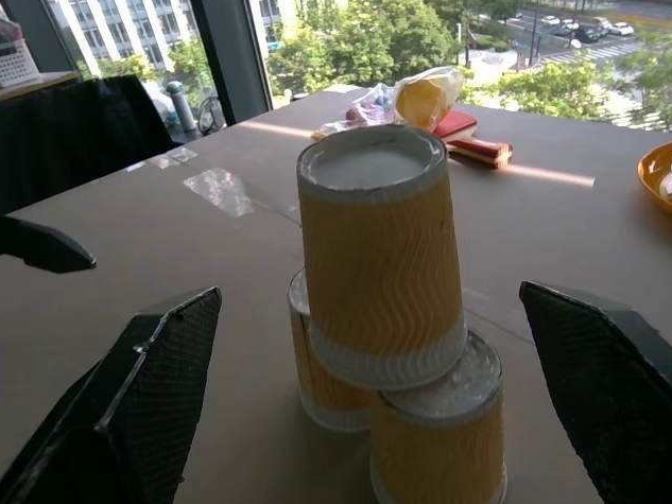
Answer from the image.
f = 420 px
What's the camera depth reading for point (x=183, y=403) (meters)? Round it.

0.08 meters

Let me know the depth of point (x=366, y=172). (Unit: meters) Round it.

0.14 meters

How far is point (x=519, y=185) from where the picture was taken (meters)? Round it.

0.45 meters

